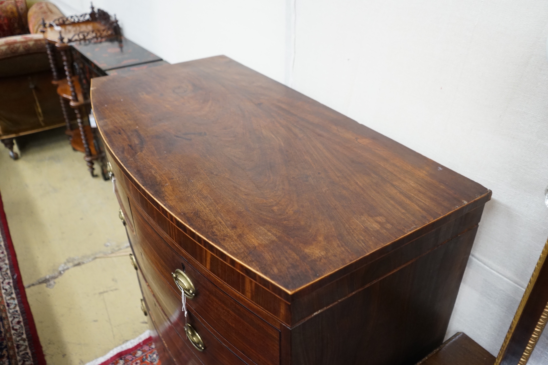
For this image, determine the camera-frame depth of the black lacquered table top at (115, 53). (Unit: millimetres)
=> 2492 millimetres.
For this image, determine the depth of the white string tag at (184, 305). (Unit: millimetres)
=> 1297 millimetres.
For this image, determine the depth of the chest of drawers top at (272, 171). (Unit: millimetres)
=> 1311 millimetres.
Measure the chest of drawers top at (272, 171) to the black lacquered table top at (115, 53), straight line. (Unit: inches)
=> 58.7 inches.
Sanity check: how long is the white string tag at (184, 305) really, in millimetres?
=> 89 millimetres.
